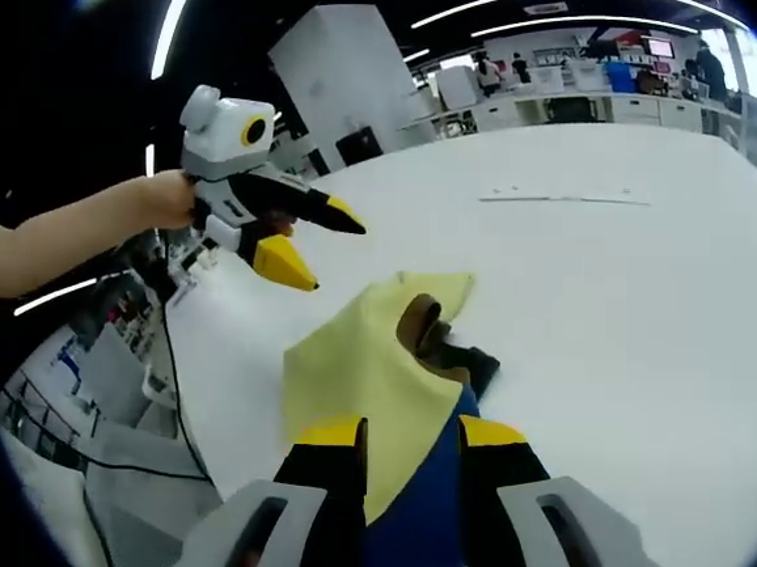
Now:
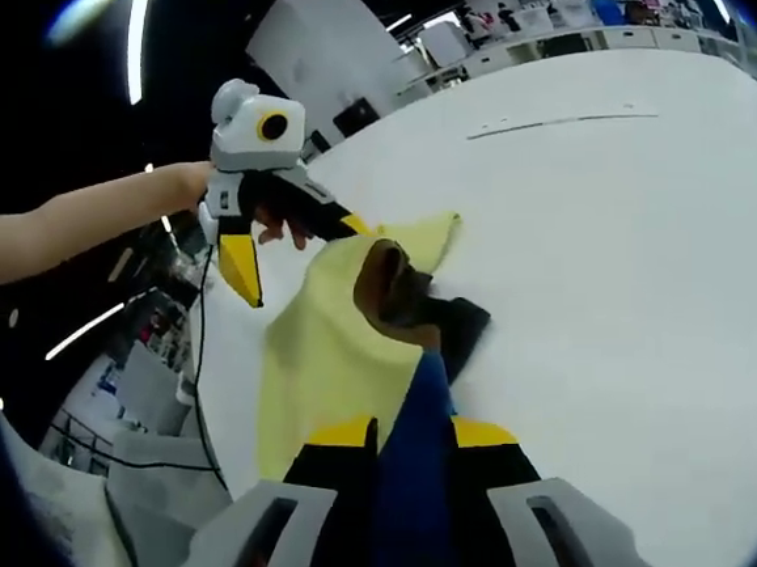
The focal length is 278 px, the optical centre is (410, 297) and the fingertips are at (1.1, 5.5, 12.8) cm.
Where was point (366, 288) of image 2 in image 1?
[406, 331]
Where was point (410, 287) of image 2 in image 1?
[437, 335]
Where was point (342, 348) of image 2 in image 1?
[393, 383]
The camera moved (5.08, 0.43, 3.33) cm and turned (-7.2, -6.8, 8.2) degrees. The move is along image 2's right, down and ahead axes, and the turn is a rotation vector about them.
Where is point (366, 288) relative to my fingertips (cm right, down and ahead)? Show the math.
In image 1: (406, 331)
Lens distortion: small
Corrected for the turn = (406, 331) rotated by (7.2, 6.8, -8.2) degrees = (441, 294)
Parallax in x = 441 − 366 = 75 px
Pixels from centre = 441 − 410 = 31 px
Depth = (focal length × move right − pixels from centre × move ahead) ÷ parallax = (278 × 5.08 − 31 × 3.33) ÷ 75 = (1412.24 − 103.23) ÷ 75 = 1309.01 ÷ 75 = 17.5 cm
Right of the camera = (x − centre x) × depth ÷ focal length = (366 − 410) × 17.5 ÷ 278 = -2.8 cm
Down from the camera = (y − centre y) × depth ÷ focal length = (288 − 297) × 17.5 ÷ 278 = -0.6 cm
Offset = (right, down, depth) − fingertips = (-2.8, -0.6, 17.5) − (1.1, 5.5, 12.8) = (-3.9, -6.1, 4.7) cm
Between the fingers? no
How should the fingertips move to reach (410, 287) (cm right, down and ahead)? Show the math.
In image 1: (437, 335)
Lens distortion: small
Corrected for the turn = (437, 335) rotated by (7.2, 6.8, -8.2) degrees = (473, 294)
Parallax in x = 473 − 410 = 63 px
Pixels from centre = 473 − 410 = 63 px
Depth = (focal length × move right − pixels from centre × move ahead) ÷ parallax = (278 × 5.08 − 63 × 3.33) ÷ 63 = (1412.24 − 209.79) ÷ 63 = 1202.45 ÷ 63 = 19.1 cm
Right of the camera = (x − centre x) × depth ÷ focal length = (410 − 410) × 19.1 ÷ 278 = 0.0 cm
Down from the camera = (y − centre y) × depth ÷ focal length = (287 − 297) × 19.1 ÷ 278 = -0.7 cm
Offset = (right, down, depth) − fingertips = (0.0, -0.7, 19.1) − (1.1, 5.5, 12.8) = (-1.1, -6.2, 6.3) cm
Between the fingers? no
